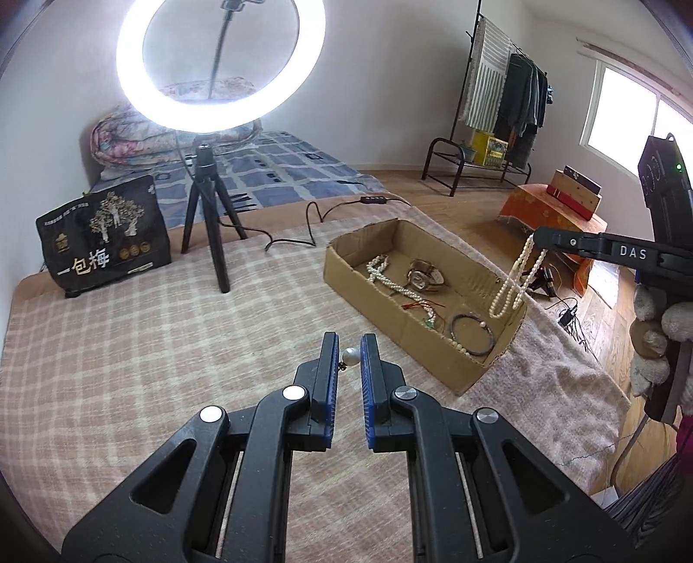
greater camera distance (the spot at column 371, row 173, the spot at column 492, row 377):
spot at column 371, row 173
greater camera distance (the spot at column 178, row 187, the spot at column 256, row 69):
spot at column 256, row 69
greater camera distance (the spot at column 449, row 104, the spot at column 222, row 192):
spot at column 449, row 104
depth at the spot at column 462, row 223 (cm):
144.9
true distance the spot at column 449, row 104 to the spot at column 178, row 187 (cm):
224.9
